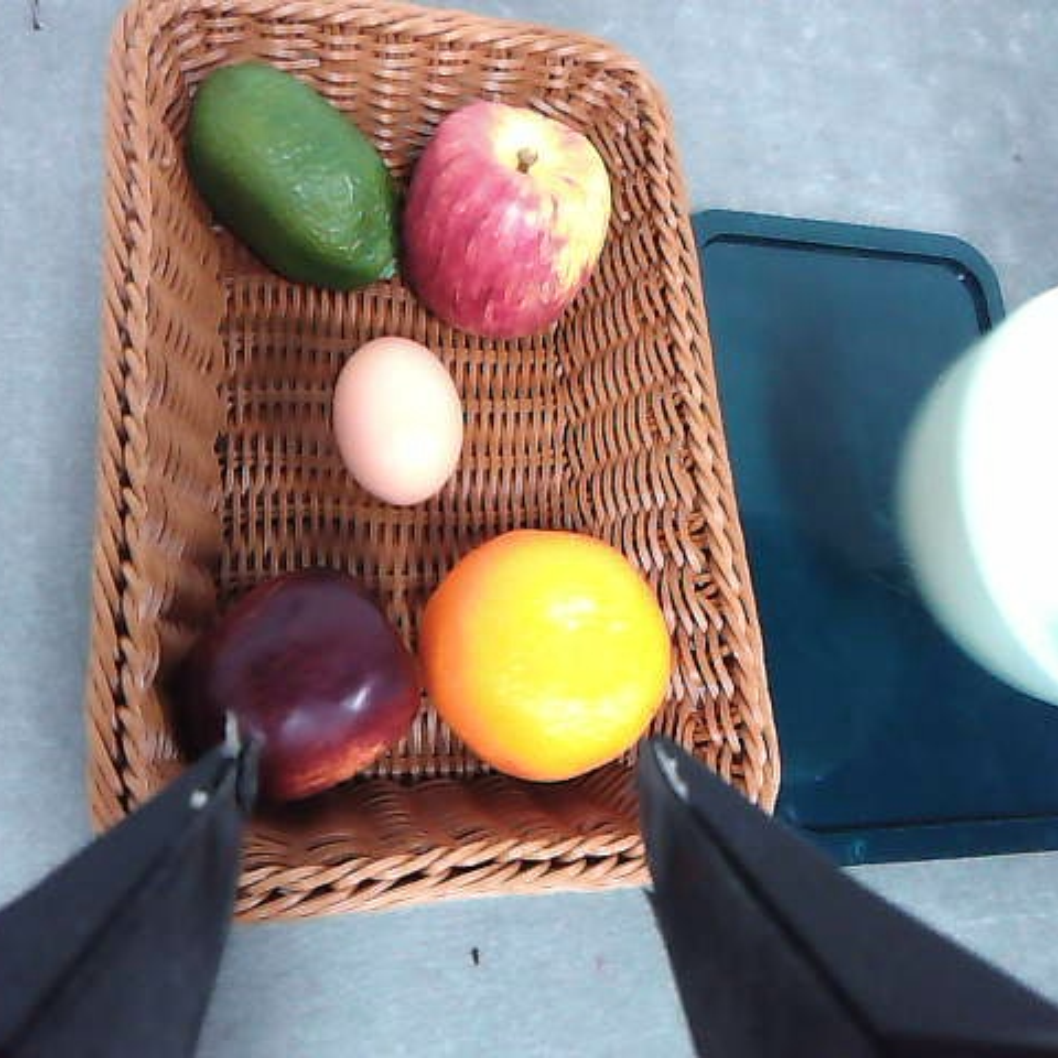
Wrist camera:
For a robot that picked up the avocado, which way would it carry it to reach the red-yellow apple, left or right in the frame? Answer in JSON.
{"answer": "right"}
Is the wicker basket at (153, 397) found to the left or right of the red-yellow apple in this wrist-cam image? Answer in JSON.
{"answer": "left"}
On the screen, which way vertically is the pale egg from the dark red fruit at (307, 677)? Up or down? Answer in JSON.
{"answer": "up"}
In the photo, does the bowl at (1034, 508) lie right or left of the wicker basket at (153, 397)? Answer in JSON.
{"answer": "right"}
The location of the dark red fruit at (307, 677): how do I move the bowl at (1034, 508) there, using the camera's left/right, up/down and forward/back? Use cm. Use signs: + is left and down and forward. Answer in JSON.
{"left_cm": 25.6, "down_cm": 4.8, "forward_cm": -10.8}
With the gripper fingers opening to 4 centimetres, is the red-yellow apple narrow enough to fit between them? Answer in JSON.
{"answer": false}
Given the location of the pale egg at (400, 422), what camera-frame translation (left/right, up/down, forward/back) would bring the wicker basket at (153, 397) to it? Use cm. Positive means left and down and forward. Answer in JSON.
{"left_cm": -7.2, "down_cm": 0.5, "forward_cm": 2.4}
